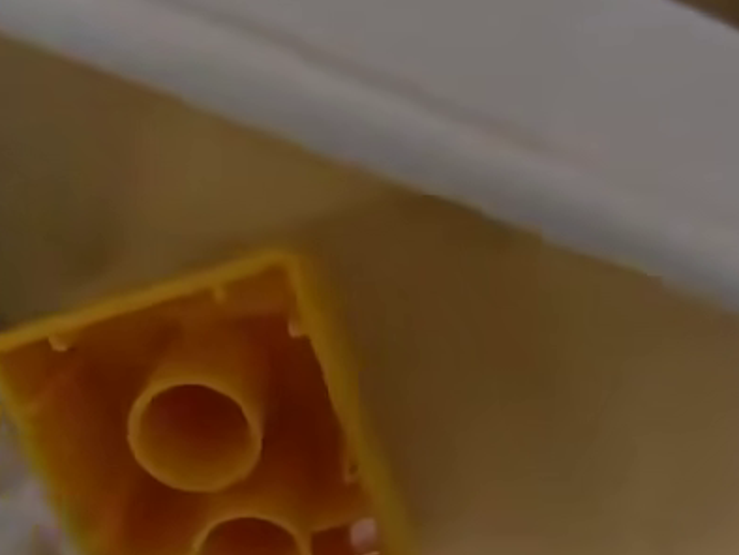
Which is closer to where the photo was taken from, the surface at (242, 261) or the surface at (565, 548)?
The surface at (242, 261)

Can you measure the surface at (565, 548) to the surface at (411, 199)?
Roughly 2 inches

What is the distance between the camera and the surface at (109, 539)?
Roughly 3 inches

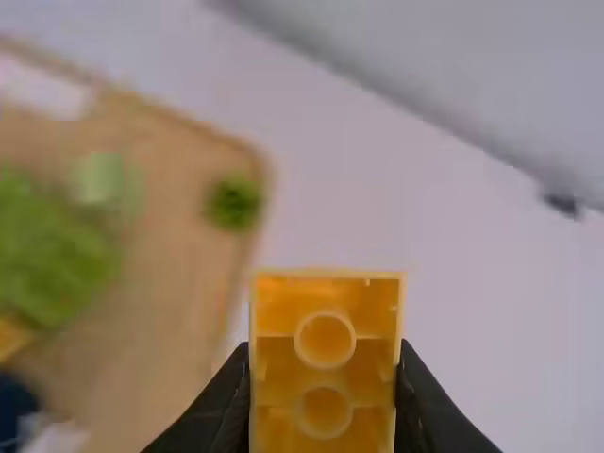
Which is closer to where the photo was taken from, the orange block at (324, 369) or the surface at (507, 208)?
The orange block at (324, 369)

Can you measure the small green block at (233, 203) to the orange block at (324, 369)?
Roughly 8 inches

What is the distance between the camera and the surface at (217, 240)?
Roughly 10 inches

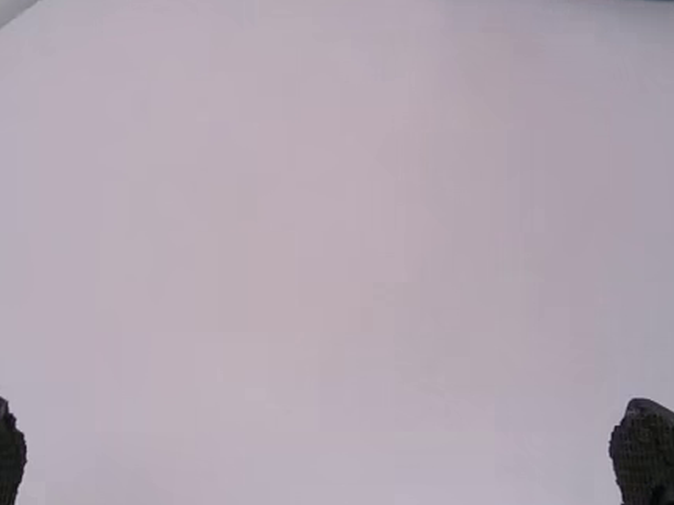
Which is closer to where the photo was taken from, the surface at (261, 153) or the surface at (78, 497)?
The surface at (78, 497)

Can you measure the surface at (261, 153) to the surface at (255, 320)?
Roughly 5 inches

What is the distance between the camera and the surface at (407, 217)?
Roughly 12 inches

